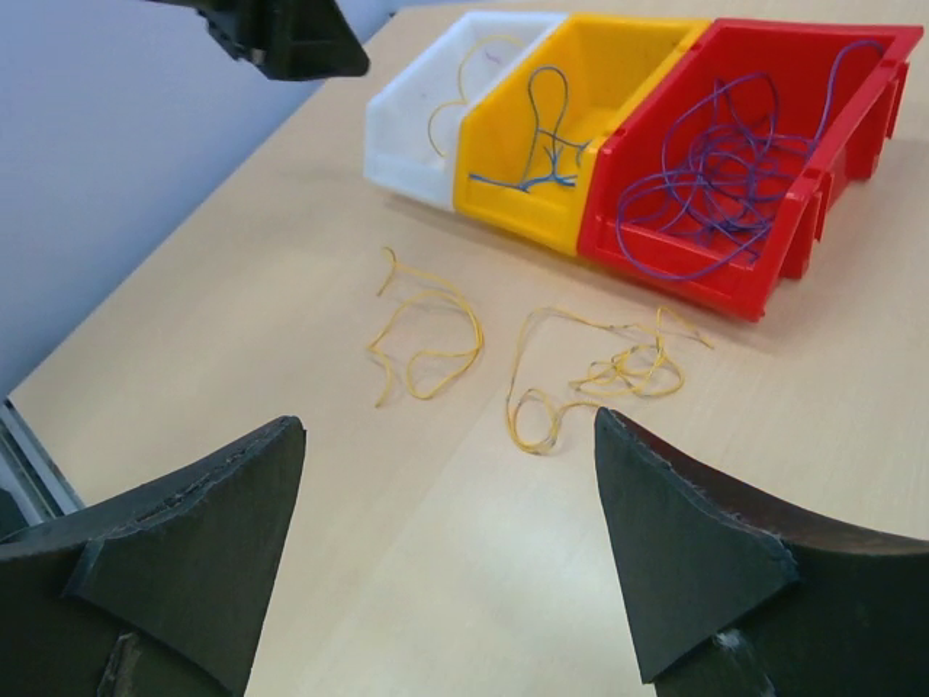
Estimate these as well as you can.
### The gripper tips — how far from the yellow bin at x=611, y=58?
roughly 16.0 inches

